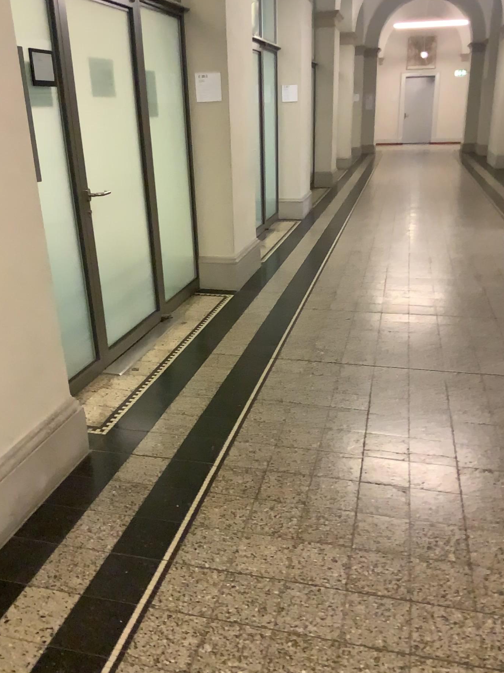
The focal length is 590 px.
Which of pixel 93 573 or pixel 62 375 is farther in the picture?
pixel 62 375

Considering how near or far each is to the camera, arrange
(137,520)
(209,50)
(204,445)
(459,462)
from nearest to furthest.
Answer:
(137,520), (459,462), (204,445), (209,50)

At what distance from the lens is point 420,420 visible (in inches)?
115

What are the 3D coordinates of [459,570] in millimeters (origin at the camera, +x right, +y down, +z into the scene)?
(698, 786, 1986)

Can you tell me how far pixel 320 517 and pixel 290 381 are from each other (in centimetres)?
120

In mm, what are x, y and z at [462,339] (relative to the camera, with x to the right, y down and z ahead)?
(1388, 22, 3873)

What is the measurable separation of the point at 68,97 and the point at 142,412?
1638 millimetres

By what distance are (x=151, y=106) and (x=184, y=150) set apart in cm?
85

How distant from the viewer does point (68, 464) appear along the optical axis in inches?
102

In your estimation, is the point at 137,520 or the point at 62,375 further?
the point at 62,375

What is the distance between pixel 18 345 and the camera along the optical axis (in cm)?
225

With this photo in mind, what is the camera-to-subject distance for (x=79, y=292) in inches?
130

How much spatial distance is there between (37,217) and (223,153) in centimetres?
278

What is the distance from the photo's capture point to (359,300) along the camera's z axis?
471cm

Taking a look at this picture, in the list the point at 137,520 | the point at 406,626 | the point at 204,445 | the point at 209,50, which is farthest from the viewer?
the point at 209,50

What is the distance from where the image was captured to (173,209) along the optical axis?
15.3 ft

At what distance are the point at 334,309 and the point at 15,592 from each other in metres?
3.14

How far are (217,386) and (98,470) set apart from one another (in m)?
0.94

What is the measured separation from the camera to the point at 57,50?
282cm

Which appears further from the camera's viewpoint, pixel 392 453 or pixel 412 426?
pixel 412 426

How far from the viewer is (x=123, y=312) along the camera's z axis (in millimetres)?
3915

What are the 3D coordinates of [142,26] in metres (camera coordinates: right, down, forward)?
(-0.71, -2.04, 3.82)

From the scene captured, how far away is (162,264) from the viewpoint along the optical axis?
4476 mm
